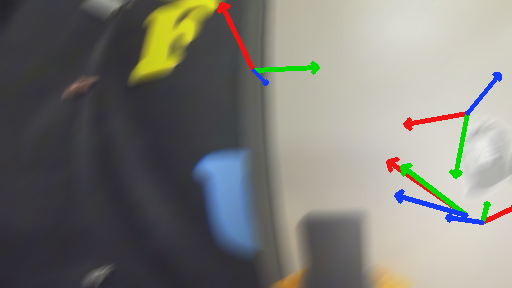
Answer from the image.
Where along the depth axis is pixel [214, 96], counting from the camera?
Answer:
approximately 0.687 m
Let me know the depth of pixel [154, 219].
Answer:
approximately 0.679 m
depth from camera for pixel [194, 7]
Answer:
approximately 0.719 m
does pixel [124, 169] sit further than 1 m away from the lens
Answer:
no
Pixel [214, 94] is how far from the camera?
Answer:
approximately 0.687 m
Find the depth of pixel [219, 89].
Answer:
approximately 0.685 m
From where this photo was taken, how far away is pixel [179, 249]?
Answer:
approximately 0.667 m
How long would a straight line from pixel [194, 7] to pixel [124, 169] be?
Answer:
approximately 0.611 m
